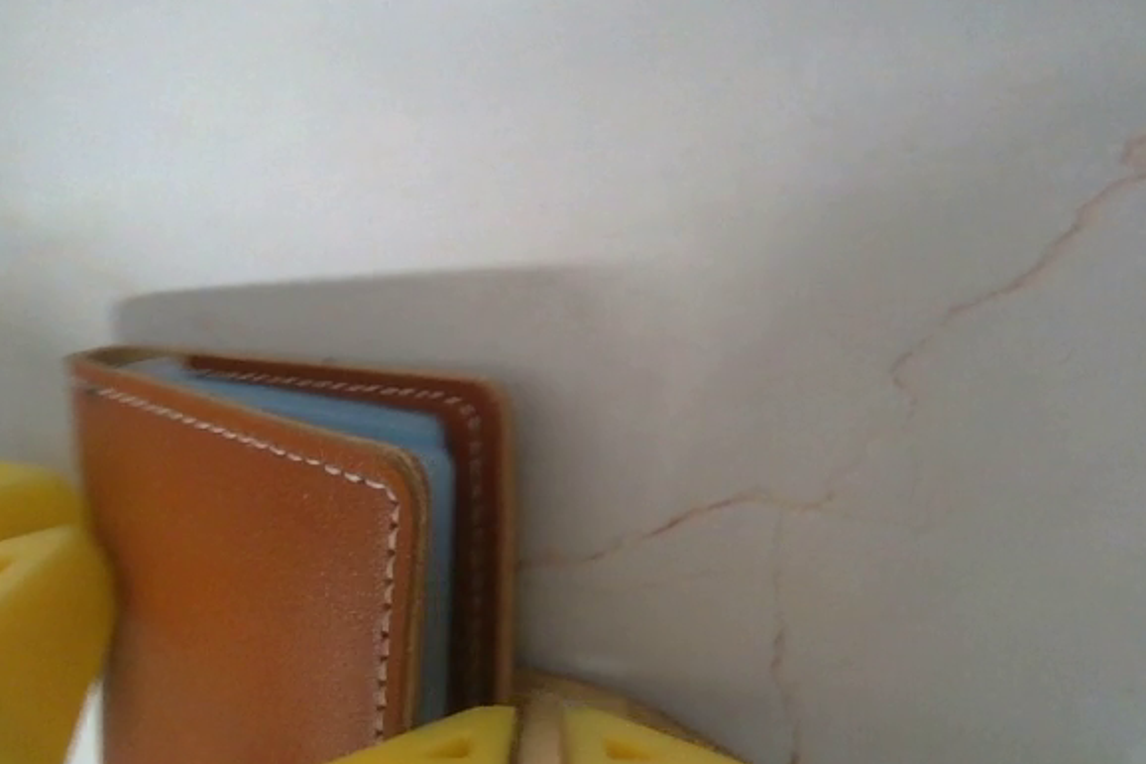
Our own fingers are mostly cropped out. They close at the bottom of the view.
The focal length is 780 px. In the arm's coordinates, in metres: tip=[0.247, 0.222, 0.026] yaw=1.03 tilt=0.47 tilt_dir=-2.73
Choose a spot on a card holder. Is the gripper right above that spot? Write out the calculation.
Card holder: at (276, 624)
Going straight down, the gripper lands at: (571, 700)
Offset right in the image ≈ -0.031 m
Offset up in the image ≈ 0.014 m
Image right, in the arm's axes = (cos(yaw), sin(yaw)) = (cos(1.03), sin(1.03)) = (0.515, 0.857)
Image up, in the arm's axes = (-sin(yaw), cos(yaw)) = (-0.857, 0.515)
Move = offset right · image right + offset up · image up = -0.031 · (0.515, 0.857) + 0.014 · (-0.857, 0.515) = (-0.028, -0.019) m
Target = tip + move = (0.247, 0.222) + (-0.028, -0.019) = (0.219, 0.203) m
Length of the move = √((-0.028)² + (-0.019)²) = 0.034 m
Lined up (within 0.02 m)? 0.034 ≥ 0.02, so no
